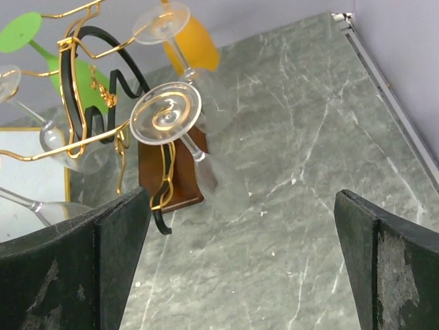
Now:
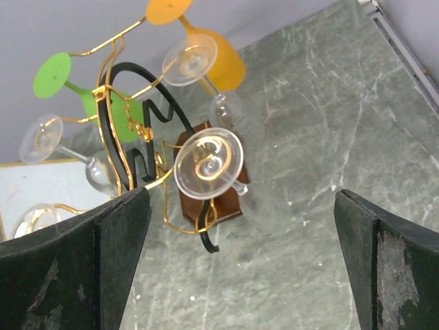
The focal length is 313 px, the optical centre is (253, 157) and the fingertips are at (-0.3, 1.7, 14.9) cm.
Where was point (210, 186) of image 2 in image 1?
[164, 135]
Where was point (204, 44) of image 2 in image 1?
[177, 12]
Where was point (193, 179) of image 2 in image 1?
[149, 127]
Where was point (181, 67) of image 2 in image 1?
[152, 30]
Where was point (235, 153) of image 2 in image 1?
[194, 104]
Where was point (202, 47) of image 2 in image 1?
[175, 14]
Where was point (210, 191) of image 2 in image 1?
[163, 137]
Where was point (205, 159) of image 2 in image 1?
[163, 112]
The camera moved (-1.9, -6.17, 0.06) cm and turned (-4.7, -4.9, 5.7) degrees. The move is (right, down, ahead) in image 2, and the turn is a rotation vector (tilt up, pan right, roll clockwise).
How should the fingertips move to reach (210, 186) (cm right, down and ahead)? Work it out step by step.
Same point in image 1: (164, 135)
Lens distortion: small
Corrected for the turn = (164, 135) rotated by (4.7, 4.9, -5.7) degrees = (189, 117)
Disparity in y = 117 - 186 = -69 px
Pixels from centre = 117 - 157 = -40 px
Depth = (focal length × move down - pixels from centre × move ahead) / disparity = (313 × (-6.17) - (-40) × 0.06) / (-69) = (-1931.21 - (-2.4)) / (-69) = -1928.81 / (-69) = 28.0 cm
Right of the camera = (x - centre x) × depth / focal length = (210 - 253) × 28.0 / 313 = -3.8 cm
Down from the camera = (y - centre y) × depth / focal length = (186 - 157) × 28.0 / 313 = 2.6 cm
Offset = (right, down, depth) - fingertips = (-3.8, 2.6, 28.0) - (-0.3, 1.7, 14.9) = (-3.5, 0.9, 13.1) cm
Is that point where the fingertips would close? no
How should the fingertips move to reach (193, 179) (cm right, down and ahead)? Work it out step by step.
Same point in image 1: (149, 127)
Lens distortion: small
Corrected for the turn = (149, 127) rotated by (4.7, 4.9, -5.7) degrees = (173, 111)
Disparity in y = 111 - 179 = -68 px
Pixels from centre = 111 - 157 = -46 px
Depth = (focal length × move down - pixels from centre × move ahead) / disparity = (313 × (-6.17) - (-46) × 0.06) / (-68) = (-1931.21 - (-2.76)) / (-68) = -1928.45 / (-68) = 28.4 cm
Right of the camera = (x - centre x) × depth / focal length = (193 - 253) × 28.4 / 313 = -5.4 cm
Down from the camera = (y - centre y) × depth / focal length = (179 - 157) × 28.4 / 313 = 2.0 cm
Offset = (right, down, depth) - fingertips = (-5.4, 2.0, 28.4) - (-0.3, 1.7, 14.9) = (-5.1, 0.3, 13.5) cm
Is that point where the fingertips would close? no
